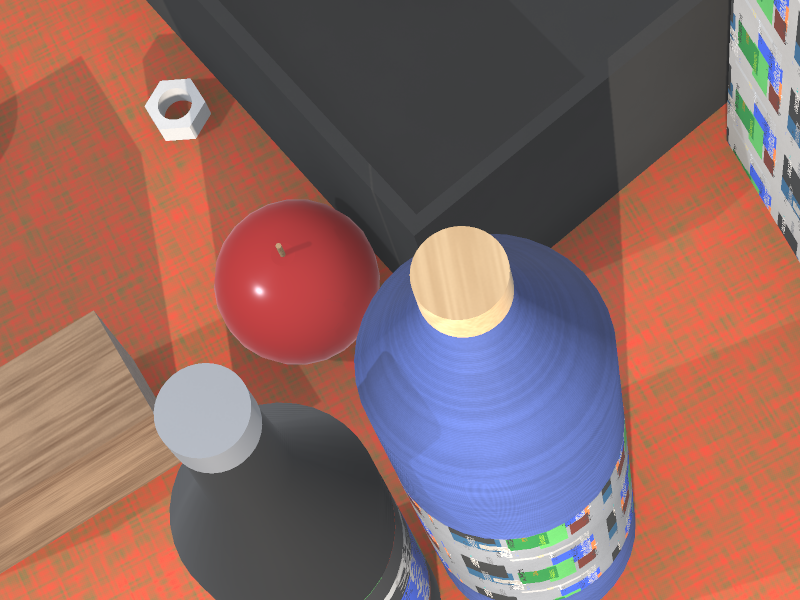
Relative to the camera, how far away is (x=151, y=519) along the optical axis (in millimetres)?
926

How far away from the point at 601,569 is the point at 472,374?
23.0 cm

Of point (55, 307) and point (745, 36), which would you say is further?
point (55, 307)

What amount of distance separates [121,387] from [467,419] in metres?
0.265

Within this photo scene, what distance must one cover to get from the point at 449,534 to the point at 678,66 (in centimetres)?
24.5

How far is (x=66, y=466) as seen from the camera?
86.8 centimetres

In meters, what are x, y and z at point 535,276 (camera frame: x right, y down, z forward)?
(0.043, -0.007, 0.653)

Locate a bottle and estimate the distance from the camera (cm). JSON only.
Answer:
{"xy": [280, 499], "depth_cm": 67.4}

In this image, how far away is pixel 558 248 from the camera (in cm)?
94.5

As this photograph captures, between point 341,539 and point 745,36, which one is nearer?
point 341,539

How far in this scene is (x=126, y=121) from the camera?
0.997m

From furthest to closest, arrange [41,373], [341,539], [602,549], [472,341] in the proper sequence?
[41,373] → [602,549] → [341,539] → [472,341]

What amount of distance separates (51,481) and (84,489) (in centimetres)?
2.9

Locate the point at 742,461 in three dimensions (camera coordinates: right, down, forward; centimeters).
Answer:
(15.0, 7.1, 89.9)

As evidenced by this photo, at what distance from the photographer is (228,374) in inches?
24.50

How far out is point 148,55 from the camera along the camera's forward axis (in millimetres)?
1008

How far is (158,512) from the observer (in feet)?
3.041

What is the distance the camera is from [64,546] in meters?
0.927
